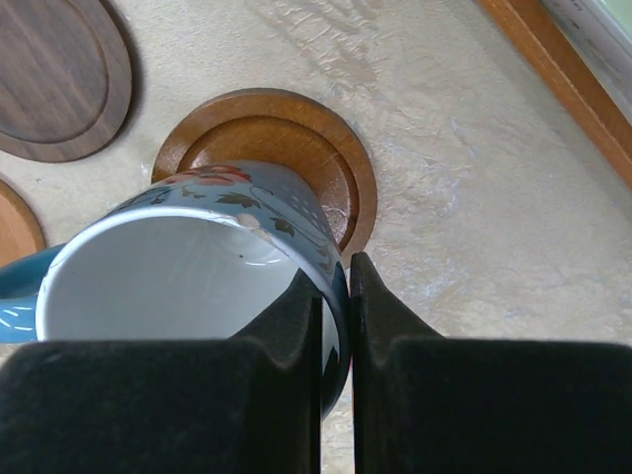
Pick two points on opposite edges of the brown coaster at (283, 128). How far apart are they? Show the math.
Physical size ~ 9.7 cm
Opposite edges: (183, 119), (376, 202)
Size in the image = sqrt((376 - 183)**2 + (202 - 119)**2) = 210 px
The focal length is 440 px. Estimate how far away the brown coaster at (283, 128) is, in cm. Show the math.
Distance from the camera = focal length * physical size / size in the image = 440 * 9.7 / 210 = 20.3 cm
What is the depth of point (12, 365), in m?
0.034
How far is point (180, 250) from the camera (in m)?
0.162
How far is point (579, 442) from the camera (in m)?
0.030
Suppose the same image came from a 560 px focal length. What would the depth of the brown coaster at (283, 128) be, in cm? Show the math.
Distance from the camera = focal length * physical size / size in the image = 560 * 9.7 / 210 = 25.9 cm
